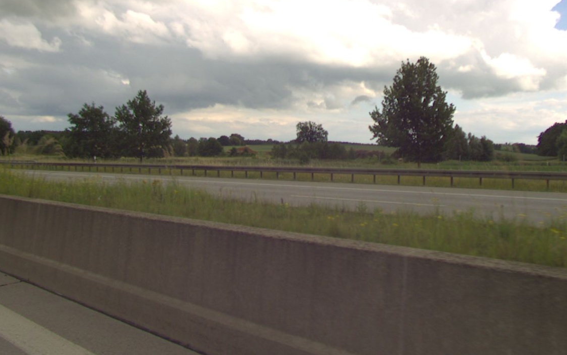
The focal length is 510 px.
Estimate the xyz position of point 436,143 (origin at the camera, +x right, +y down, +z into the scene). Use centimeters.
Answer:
(1062, -231, 3470)

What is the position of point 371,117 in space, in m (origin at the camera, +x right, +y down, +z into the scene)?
(6.72, -4.39, 37.84)

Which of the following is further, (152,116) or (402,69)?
(152,116)

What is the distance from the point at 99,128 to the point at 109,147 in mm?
11853

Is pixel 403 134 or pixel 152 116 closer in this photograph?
pixel 403 134

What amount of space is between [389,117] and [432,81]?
3967 mm

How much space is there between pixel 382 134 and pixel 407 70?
190 inches

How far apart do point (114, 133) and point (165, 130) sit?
6.15m

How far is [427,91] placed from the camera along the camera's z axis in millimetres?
36368

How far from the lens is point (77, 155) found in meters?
67.2

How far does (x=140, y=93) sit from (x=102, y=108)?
9.94 metres

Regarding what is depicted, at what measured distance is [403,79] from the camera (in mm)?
37504

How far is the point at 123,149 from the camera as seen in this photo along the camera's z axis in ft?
201

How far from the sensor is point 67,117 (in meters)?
68.7

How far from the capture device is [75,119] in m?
69.2

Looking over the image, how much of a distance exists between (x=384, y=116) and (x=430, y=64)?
16.4ft

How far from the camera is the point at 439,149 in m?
35.0

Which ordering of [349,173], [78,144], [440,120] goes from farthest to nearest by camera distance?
[78,144], [440,120], [349,173]

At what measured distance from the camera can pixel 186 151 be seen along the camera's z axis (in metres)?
7.65

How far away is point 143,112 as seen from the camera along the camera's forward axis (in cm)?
6117

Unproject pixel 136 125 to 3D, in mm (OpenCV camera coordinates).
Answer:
(-17326, -6055, 60196)

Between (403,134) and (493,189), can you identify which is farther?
(403,134)

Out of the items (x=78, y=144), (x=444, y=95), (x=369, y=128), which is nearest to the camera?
(x=444, y=95)
